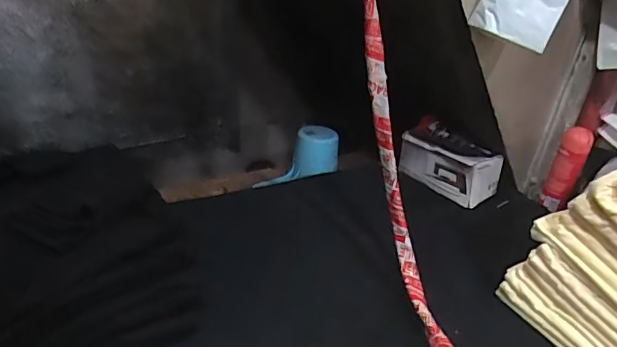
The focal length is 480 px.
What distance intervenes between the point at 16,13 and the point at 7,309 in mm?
773

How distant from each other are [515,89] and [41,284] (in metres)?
0.967

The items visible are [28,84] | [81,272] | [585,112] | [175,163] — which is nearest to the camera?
[81,272]

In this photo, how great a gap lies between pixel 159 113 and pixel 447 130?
86.7cm

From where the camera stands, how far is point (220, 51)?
1467 mm

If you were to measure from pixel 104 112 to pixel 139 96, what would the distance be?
112 millimetres

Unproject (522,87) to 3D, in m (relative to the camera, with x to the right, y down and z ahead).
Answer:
(0.470, -0.188, 1.060)

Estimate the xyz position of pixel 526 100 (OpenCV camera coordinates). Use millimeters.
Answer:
(498, -167, 1100)

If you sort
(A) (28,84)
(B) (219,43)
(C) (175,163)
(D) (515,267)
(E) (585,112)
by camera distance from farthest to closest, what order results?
(C) (175,163) → (B) (219,43) → (A) (28,84) → (E) (585,112) → (D) (515,267)

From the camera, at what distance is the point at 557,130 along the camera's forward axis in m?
1.156

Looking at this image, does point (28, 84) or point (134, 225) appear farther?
point (28, 84)

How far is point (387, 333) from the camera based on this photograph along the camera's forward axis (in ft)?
2.828

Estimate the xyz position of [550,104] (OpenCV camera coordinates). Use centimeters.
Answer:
(56.7, -16.2, 112.7)

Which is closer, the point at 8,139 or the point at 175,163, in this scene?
the point at 8,139

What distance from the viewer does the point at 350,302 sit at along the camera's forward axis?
0.902 m

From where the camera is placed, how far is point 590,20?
37.19 inches

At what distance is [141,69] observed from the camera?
1.368 meters

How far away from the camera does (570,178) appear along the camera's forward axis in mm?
1176

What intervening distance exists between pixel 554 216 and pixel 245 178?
84.3 centimetres

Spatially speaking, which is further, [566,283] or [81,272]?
[566,283]

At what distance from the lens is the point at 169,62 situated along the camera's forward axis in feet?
4.596

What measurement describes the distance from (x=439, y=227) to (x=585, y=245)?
21.21 inches

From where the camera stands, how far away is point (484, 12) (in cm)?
82.6
